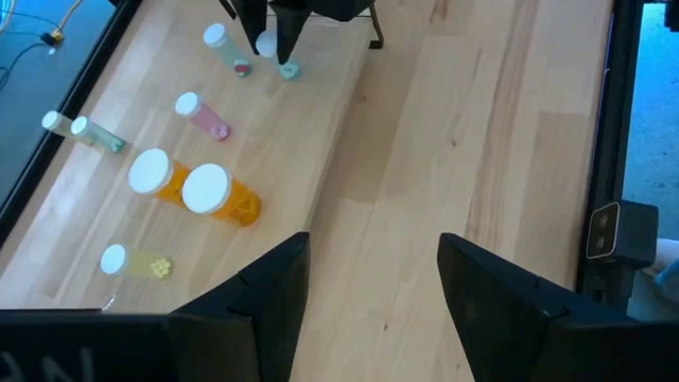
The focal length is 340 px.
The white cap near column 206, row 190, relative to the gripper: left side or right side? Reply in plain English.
With the gripper as reference, the white cap near column 206, row 190 sits to the left.
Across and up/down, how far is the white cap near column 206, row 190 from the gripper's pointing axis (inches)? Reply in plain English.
In the gripper's own frame, pointing the fingers straight at the white cap near column 206, row 190 calls for a shift of 5.0 inches left and 1.7 inches down.
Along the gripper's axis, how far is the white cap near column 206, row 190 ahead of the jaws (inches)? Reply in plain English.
Counting only the direction the gripper points, the white cap near column 206, row 190 is ahead of the jaw tips by 7.1 inches.
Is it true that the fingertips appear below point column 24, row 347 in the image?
No.
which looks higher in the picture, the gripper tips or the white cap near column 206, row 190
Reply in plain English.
In the picture, the white cap near column 206, row 190 appears higher than the gripper tips.
